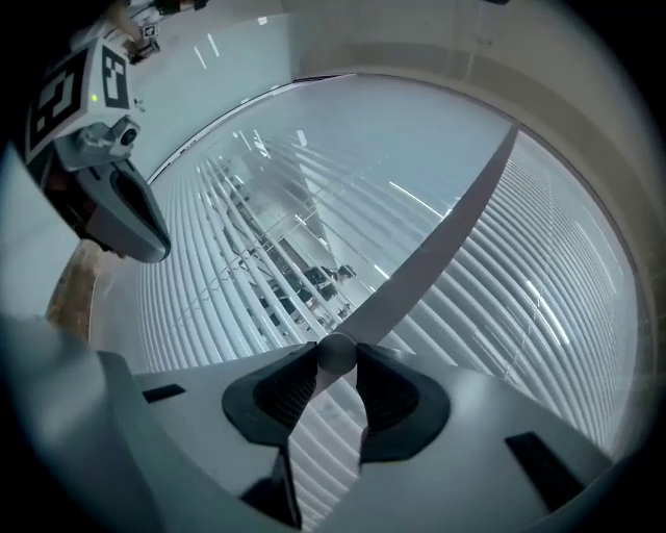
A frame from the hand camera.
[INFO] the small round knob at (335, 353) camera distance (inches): 4.1
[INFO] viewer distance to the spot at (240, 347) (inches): 5.9
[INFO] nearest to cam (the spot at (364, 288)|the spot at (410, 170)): spot at (364, 288)
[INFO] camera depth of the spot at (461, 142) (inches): 8.4
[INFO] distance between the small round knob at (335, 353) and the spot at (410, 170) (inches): 10.0
